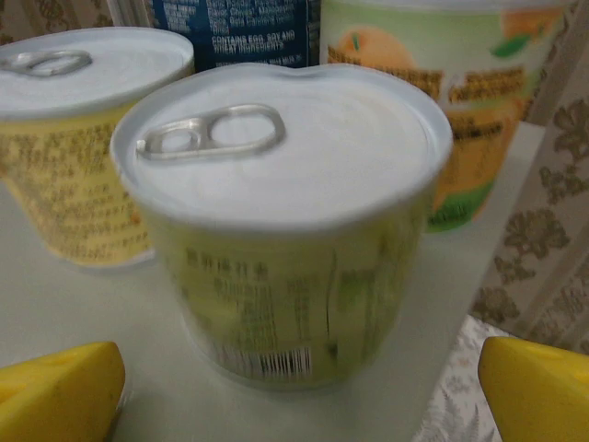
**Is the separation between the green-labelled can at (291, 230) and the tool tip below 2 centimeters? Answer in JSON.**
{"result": false}

